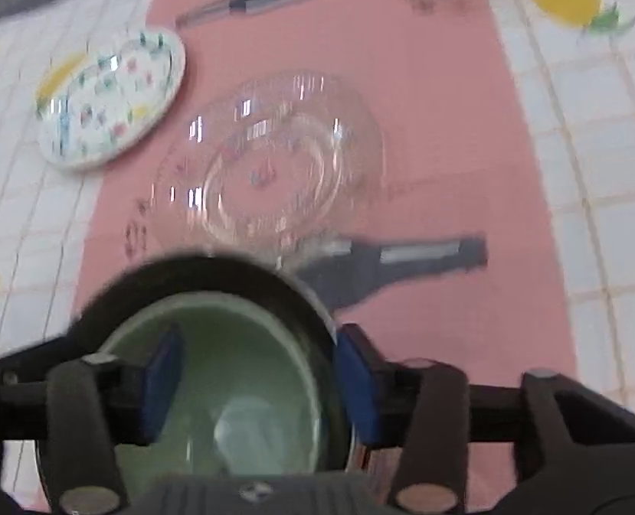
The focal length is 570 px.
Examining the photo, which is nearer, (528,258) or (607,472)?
(607,472)

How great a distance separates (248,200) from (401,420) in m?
0.261

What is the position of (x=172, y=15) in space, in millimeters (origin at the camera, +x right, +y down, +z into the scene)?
(-127, -216, 470)

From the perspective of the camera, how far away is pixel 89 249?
0.371 meters

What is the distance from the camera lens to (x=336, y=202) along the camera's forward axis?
0.321 m

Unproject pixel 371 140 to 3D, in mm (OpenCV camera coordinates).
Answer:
(32, -68, 332)

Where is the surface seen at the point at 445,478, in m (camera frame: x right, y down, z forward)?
(0.016, 0.027, 0.065)

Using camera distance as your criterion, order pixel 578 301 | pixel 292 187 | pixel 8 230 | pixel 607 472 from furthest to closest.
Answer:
pixel 8 230 > pixel 292 187 > pixel 578 301 > pixel 607 472

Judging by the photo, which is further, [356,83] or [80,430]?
[356,83]

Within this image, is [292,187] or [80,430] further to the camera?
[292,187]

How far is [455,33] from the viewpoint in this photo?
349mm

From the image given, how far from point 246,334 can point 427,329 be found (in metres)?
0.109

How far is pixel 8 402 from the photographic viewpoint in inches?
3.27

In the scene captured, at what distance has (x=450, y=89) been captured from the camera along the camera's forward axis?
1.082 ft

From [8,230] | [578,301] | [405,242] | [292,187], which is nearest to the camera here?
[578,301]

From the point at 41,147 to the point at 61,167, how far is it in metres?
0.030

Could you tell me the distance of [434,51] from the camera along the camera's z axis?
0.348 m

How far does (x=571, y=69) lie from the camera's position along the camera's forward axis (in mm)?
307

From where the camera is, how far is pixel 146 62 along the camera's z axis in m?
0.441

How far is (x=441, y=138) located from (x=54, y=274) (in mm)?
272

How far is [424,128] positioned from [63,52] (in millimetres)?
394

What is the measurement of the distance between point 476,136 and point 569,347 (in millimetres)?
130

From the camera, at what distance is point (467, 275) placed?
276 millimetres
